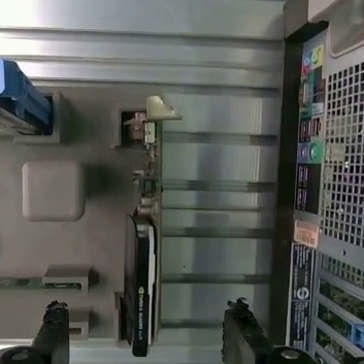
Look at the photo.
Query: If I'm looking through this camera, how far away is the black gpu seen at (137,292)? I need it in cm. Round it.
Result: 26 cm
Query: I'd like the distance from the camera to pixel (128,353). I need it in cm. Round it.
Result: 34 cm
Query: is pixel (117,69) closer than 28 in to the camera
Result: yep
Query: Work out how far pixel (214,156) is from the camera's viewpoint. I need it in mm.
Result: 347 mm
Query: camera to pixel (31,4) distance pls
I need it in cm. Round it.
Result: 32 cm
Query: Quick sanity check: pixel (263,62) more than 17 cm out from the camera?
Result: yep
